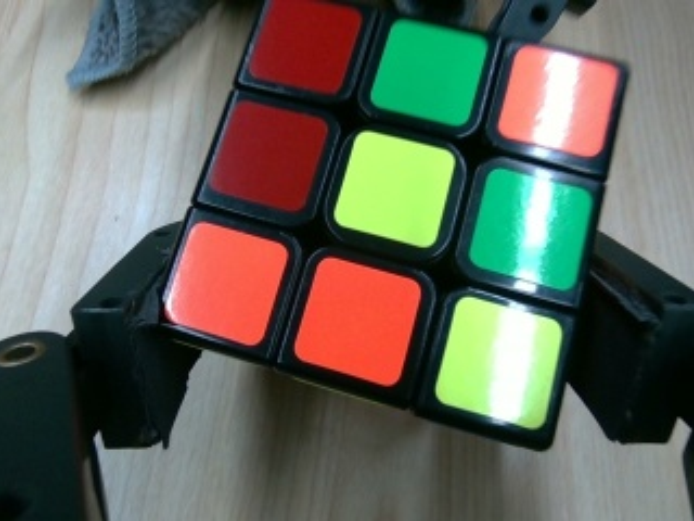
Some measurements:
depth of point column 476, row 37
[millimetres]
Point column 476, row 37 appears at a camera distance of 62 millimeters.
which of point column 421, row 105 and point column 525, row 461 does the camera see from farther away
Out of point column 421, row 105 and point column 525, row 461, the one further from the camera is point column 525, row 461.
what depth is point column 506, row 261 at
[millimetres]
The scene depth at point column 506, row 261 is 58 millimeters.
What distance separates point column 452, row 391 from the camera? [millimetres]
From the viewpoint of this photo, point column 452, row 391 is 56 millimeters away.
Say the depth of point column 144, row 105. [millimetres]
Judging by eye, point column 144, row 105 is 144 millimeters from the camera.
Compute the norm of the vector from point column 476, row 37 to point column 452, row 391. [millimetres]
Point column 452, row 391 lies at a distance from point column 476, row 37 of about 46 millimeters.
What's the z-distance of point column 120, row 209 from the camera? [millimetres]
In this image, the depth of point column 120, row 209 is roughly 129 millimeters.
